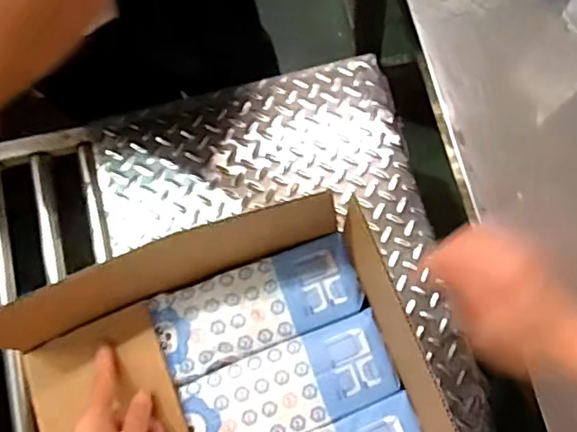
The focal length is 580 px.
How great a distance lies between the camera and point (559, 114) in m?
0.797

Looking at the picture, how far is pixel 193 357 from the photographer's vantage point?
609 mm

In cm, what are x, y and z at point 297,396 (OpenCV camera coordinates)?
(1.4, 17.9, 59.0)

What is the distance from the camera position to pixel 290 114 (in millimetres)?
1078

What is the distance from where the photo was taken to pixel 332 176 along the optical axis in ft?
3.354

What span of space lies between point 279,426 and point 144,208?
0.577 m

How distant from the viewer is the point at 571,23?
2.371 ft

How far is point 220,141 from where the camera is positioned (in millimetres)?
1075

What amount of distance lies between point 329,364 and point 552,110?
1.798 feet

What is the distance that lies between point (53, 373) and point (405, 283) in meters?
0.546

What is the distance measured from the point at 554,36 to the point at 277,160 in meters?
0.507

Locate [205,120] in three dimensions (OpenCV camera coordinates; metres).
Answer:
(-0.141, -0.177, 1.085)

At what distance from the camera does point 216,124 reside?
108.3 cm

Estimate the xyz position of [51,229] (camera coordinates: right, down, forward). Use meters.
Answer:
(-0.397, 0.021, 1.087)

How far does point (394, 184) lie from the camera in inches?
40.18

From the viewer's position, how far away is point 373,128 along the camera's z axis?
1043 mm

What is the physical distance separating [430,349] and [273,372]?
42.9 cm

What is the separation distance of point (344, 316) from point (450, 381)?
1.366 feet
